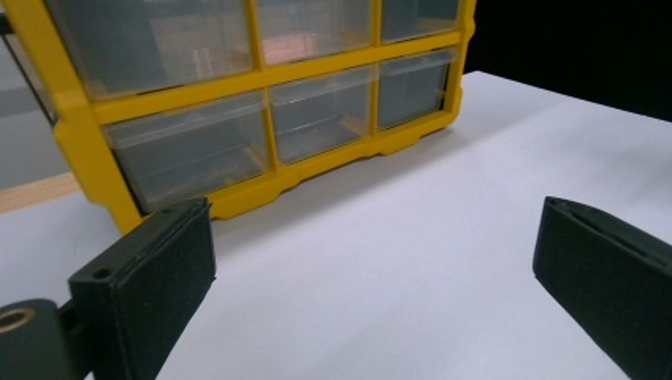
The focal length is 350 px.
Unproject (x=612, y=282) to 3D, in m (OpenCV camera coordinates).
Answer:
(0.057, 0.019, 0.070)

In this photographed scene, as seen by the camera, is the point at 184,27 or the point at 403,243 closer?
the point at 184,27

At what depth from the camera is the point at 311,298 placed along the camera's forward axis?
24.0cm

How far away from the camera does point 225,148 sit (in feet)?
0.96

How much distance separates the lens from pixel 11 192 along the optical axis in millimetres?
374

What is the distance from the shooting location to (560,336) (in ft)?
0.70

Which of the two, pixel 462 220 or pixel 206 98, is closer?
pixel 206 98

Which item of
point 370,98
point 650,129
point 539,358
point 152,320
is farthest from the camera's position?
point 650,129

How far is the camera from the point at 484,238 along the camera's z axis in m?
0.28

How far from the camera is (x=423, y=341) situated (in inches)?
8.38

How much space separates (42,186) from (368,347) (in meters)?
0.40

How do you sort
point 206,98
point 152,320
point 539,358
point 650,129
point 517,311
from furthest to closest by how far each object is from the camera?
point 650,129 > point 206,98 > point 517,311 > point 539,358 > point 152,320

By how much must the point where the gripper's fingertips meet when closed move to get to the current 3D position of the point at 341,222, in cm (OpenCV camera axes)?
(-0.5, 2.1, 19.2)

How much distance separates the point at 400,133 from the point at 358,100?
0.07 m

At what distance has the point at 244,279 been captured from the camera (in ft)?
0.84

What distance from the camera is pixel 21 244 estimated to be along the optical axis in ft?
0.95

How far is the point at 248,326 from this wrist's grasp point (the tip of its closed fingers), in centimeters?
15.2

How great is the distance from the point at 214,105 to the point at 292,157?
0.10 metres

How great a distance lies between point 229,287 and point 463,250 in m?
0.18

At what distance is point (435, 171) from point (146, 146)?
272 mm

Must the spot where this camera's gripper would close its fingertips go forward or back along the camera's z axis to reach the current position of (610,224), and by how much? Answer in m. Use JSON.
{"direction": "back", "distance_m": 0.039}

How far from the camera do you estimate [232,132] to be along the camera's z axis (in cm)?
28.7

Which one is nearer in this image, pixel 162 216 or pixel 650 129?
pixel 162 216

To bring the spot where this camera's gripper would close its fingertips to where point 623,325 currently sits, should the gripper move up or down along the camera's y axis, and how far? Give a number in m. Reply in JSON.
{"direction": "down", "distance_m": 0.020}

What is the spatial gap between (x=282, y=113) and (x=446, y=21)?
21.2 centimetres

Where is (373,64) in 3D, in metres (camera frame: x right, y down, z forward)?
(0.035, -0.121, 0.330)

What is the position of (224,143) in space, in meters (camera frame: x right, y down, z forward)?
(-0.095, -0.039, 0.289)
